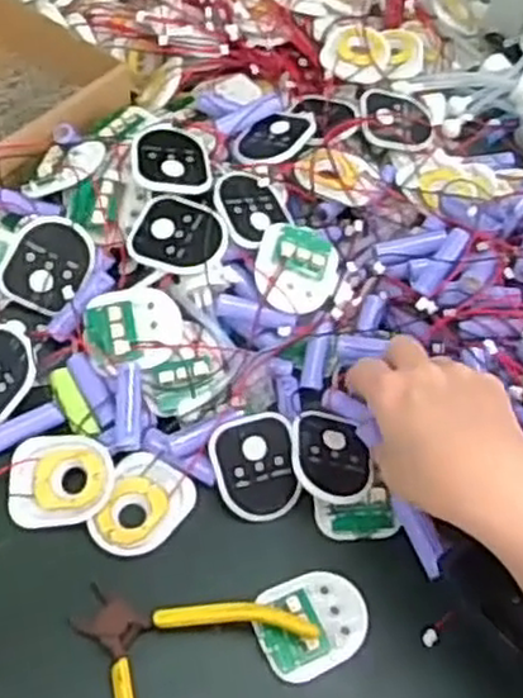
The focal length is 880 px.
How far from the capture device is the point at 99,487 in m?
0.490

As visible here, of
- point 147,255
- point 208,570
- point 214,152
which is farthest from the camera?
point 214,152

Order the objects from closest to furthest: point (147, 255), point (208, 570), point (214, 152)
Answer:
1. point (208, 570)
2. point (147, 255)
3. point (214, 152)

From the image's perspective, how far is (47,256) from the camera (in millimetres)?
539

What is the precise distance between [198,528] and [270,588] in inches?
2.03

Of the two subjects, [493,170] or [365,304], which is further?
[493,170]

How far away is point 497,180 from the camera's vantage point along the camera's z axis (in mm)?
621

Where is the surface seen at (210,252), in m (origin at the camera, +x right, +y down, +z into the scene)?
(-0.030, -0.057, 0.523)

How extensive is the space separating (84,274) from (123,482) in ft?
0.430

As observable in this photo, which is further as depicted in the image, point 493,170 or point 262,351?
point 493,170

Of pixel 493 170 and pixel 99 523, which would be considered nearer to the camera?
pixel 99 523

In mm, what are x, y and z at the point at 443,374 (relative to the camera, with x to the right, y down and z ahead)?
(91, 13, 435)

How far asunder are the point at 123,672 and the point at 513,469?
216 millimetres

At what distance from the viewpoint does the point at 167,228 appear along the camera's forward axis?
53.9 centimetres

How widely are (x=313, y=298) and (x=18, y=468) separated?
19.6 centimetres

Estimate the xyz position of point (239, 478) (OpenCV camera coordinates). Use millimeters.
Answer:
(-12, 72, 499)

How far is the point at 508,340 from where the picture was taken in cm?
51.5

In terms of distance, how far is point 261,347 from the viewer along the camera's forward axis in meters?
0.543

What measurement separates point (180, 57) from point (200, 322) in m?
0.224

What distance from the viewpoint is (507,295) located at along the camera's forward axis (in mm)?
507

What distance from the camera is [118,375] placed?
51.4 cm

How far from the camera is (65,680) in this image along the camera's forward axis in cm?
44.7

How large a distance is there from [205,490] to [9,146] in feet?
0.845
